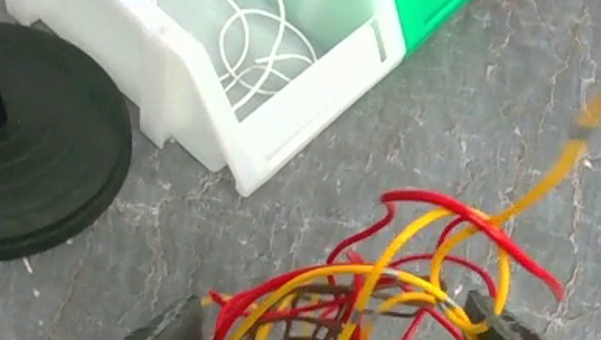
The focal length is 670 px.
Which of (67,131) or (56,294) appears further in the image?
(67,131)

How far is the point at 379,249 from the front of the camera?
31.8cm

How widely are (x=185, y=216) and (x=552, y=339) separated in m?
0.184

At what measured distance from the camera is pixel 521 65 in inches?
15.93

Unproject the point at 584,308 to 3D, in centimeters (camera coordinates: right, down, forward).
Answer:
(14.4, 7.0, 32.6)

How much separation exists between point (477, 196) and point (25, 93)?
222 mm

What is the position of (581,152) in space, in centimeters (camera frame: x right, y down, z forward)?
(16.3, -1.0, 38.0)

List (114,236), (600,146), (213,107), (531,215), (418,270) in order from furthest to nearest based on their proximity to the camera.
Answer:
(600,146), (531,215), (418,270), (114,236), (213,107)

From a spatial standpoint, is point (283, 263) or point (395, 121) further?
point (395, 121)

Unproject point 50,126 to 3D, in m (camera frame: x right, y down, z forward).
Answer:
(-0.107, -0.018, 0.296)

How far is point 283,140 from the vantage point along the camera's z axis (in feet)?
0.969

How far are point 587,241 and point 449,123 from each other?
9.8 centimetres

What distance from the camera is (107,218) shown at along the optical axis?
299 mm

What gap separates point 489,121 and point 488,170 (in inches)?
1.30

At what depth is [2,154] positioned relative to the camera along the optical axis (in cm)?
28.4

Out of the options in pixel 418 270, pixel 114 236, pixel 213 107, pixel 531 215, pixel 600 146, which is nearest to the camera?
pixel 213 107

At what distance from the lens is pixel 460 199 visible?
1.132 feet

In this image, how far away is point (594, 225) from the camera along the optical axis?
0.355 meters

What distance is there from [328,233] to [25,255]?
0.132 m

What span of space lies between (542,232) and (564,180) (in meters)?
0.039

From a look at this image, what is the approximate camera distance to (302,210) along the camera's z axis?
32.1 centimetres

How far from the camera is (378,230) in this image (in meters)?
0.318

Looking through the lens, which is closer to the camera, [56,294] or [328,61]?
[56,294]
